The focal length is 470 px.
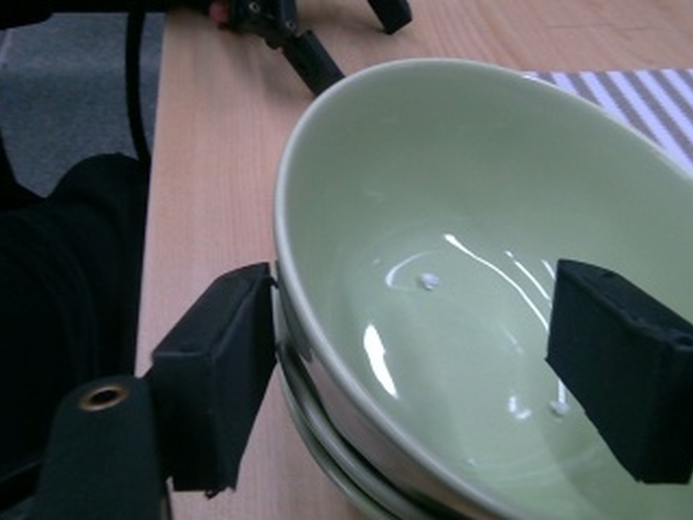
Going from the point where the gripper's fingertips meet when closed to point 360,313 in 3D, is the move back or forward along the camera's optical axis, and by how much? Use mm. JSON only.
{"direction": "forward", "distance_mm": 31}

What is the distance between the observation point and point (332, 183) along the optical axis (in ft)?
0.400

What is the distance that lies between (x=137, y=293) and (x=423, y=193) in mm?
207

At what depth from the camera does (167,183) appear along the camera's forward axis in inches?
9.97

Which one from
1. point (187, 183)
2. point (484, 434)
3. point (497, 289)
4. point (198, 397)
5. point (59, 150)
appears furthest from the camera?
point (59, 150)

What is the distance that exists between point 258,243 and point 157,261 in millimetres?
47

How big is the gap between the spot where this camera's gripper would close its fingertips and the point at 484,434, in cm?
4.8

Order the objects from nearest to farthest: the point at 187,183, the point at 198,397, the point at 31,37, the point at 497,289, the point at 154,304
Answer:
the point at 198,397, the point at 497,289, the point at 154,304, the point at 187,183, the point at 31,37

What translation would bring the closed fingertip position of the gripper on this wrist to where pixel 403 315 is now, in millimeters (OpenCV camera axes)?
(2, 9, 35)

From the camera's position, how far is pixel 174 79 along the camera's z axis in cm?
30.4

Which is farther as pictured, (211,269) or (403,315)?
(211,269)

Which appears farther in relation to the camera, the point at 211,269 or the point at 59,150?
the point at 59,150

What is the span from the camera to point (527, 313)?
0.504 feet

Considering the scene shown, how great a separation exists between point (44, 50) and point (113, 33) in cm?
20.5

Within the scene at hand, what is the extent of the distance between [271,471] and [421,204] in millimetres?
110

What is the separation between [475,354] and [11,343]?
0.696ft

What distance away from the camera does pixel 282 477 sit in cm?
17.1

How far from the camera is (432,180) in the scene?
0.499ft

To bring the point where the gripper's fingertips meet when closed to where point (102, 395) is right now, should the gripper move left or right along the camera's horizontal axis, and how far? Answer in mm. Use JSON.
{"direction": "left", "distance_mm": 49}

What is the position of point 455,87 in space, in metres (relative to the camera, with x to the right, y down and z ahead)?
(0.031, -0.049, 0.131)

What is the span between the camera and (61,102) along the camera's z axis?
132.9 cm

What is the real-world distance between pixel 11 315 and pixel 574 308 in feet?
0.828

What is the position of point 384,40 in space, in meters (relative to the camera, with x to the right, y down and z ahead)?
(0.028, -0.160, 0.341)

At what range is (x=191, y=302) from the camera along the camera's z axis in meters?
0.211

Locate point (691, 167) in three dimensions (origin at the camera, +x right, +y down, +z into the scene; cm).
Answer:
(21.5, -5.7, 27.8)

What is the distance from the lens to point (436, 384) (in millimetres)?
136

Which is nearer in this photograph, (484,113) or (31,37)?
(484,113)
